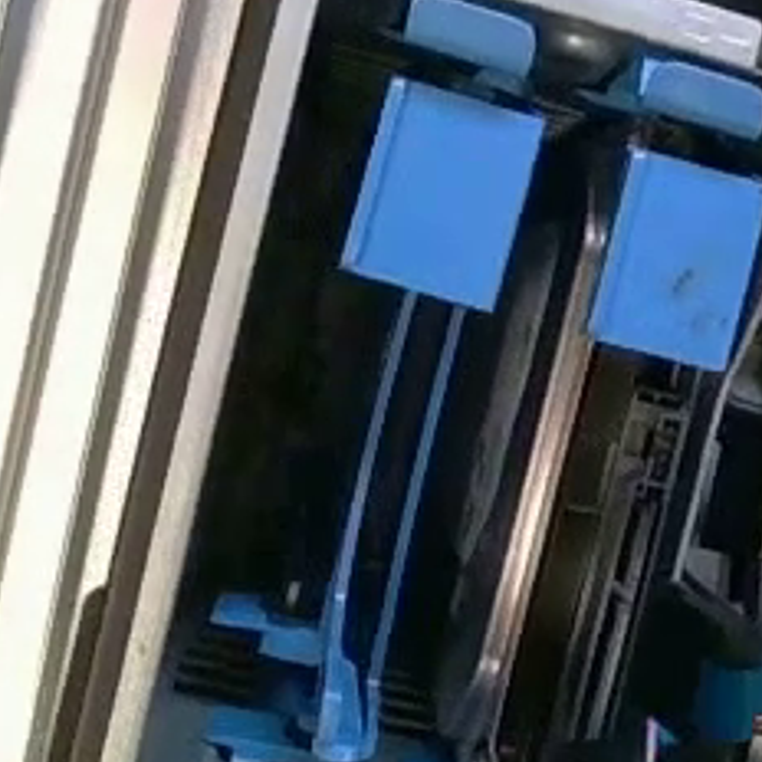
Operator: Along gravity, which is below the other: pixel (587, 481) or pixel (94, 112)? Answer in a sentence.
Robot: Of pixel (587, 481) and pixel (94, 112), pixel (94, 112) is lower.
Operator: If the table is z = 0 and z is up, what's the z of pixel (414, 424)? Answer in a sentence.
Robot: Relative to the table, the height of pixel (414, 424) is 126 millimetres.
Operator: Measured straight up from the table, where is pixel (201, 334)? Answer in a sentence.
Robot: Pixel (201, 334) is 178 millimetres above the table.
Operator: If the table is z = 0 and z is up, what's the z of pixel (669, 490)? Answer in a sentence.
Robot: Measured up from the table, pixel (669, 490) is at 160 millimetres.
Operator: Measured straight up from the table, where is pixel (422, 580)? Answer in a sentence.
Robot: Relative to the table, the height of pixel (422, 580) is 119 millimetres.
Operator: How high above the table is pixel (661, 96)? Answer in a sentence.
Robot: Relative to the table, the height of pixel (661, 96) is 168 millimetres.
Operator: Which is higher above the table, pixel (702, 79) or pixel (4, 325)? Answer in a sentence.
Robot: Of pixel (702, 79) and pixel (4, 325), pixel (702, 79) is higher.
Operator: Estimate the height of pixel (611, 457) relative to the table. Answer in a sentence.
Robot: Pixel (611, 457) is 160 millimetres above the table.
